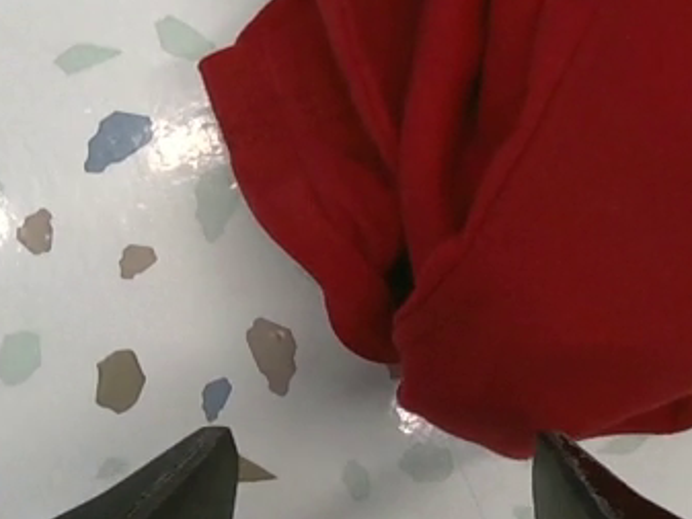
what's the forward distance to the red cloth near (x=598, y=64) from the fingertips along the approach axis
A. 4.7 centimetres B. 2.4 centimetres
A. 4.7 centimetres
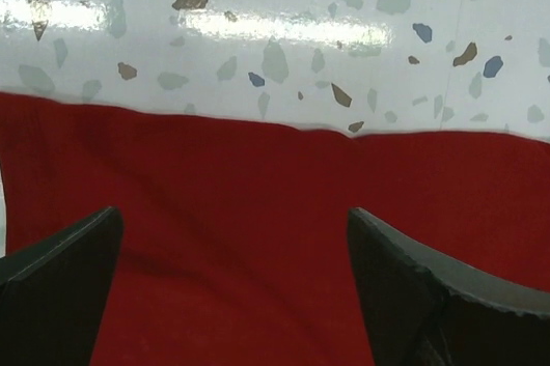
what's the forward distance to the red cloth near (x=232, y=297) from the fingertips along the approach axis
2.2 centimetres
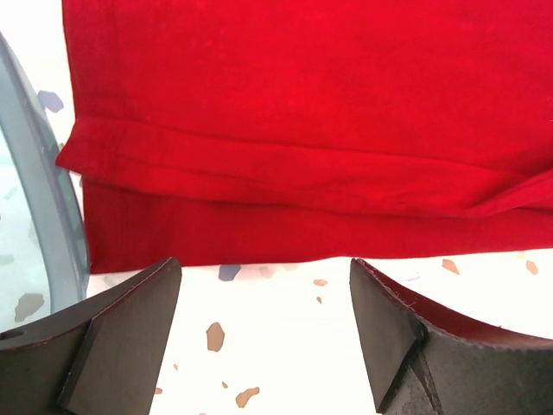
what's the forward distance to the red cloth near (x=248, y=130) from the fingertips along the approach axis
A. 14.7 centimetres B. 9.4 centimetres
B. 9.4 centimetres
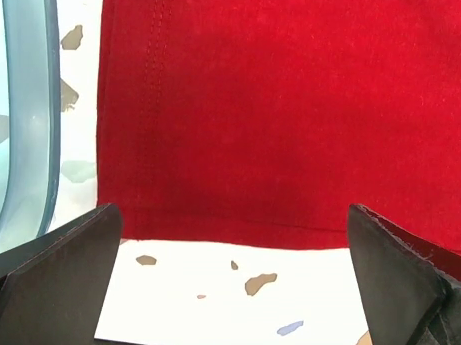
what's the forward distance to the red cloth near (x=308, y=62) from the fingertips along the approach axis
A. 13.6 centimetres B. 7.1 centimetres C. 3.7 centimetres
B. 7.1 centimetres
